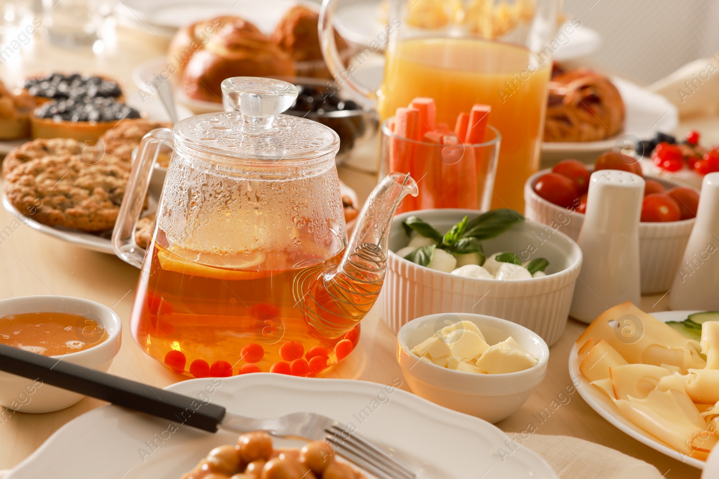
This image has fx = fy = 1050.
The white plate at (611, 409) lies at roughly 51cm from the camera.
The white ribbed bowl at (485, 294) lies at roughly 55cm from the camera.
The teapot glass lid lies at roughly 51cm from the camera.
The white salt shaker at (610, 244) lies at roughly 60cm from the camera.
The white bowl of cherry tomato at (656, 213) lies at roughly 64cm from the camera.
